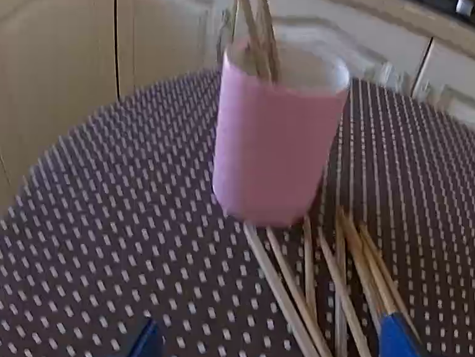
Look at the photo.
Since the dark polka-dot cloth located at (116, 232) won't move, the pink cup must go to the left in the image to meet it.
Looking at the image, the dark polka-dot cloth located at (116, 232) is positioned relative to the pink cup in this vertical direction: down.
